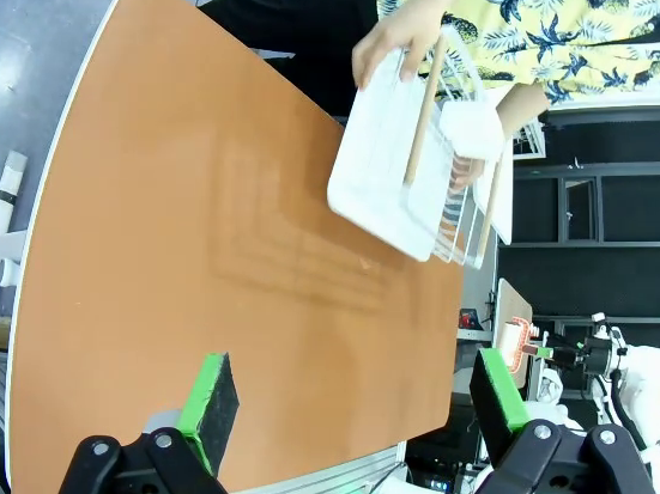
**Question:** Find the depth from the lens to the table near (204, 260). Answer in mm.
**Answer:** The depth is 493 mm.

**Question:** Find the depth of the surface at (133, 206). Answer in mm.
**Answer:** The depth is 413 mm.

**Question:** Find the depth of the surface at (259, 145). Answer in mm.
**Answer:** The depth is 570 mm.

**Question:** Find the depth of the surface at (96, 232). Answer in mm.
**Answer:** The depth is 378 mm.

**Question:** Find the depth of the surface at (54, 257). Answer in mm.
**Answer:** The depth is 340 mm.

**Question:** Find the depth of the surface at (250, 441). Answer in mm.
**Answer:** The depth is 546 mm.

